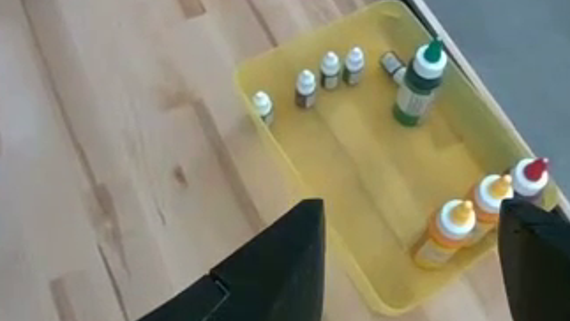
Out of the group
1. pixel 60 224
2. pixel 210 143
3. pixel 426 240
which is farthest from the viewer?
pixel 210 143

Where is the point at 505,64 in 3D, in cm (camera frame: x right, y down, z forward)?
(66.4, -28.9, 164.5)

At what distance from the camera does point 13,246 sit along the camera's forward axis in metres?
0.513

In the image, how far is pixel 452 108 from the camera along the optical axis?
22.06 inches

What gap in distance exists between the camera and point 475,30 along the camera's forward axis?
1698 millimetres

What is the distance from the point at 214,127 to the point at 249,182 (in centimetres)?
6.7

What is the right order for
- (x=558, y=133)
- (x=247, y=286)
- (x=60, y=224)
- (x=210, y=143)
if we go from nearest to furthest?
1. (x=247, y=286)
2. (x=60, y=224)
3. (x=210, y=143)
4. (x=558, y=133)

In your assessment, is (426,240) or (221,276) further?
(426,240)

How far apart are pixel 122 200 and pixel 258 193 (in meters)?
0.117

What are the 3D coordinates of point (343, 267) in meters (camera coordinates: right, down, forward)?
(0.052, 0.093, 0.504)

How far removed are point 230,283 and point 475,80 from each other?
55.9 centimetres

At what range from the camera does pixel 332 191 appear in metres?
0.534

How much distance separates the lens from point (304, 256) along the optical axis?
8.4cm

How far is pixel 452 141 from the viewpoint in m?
0.557

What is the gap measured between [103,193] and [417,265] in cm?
28.3

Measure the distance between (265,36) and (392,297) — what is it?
29.7cm

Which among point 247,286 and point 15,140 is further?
point 15,140

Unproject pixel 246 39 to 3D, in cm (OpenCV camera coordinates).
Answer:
(-3.8, -12.7, 60.7)

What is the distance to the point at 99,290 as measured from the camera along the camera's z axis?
49.7cm

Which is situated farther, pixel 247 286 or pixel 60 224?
pixel 60 224

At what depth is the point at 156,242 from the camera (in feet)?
1.688

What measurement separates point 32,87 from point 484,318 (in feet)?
1.535

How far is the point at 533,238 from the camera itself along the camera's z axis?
0.091m
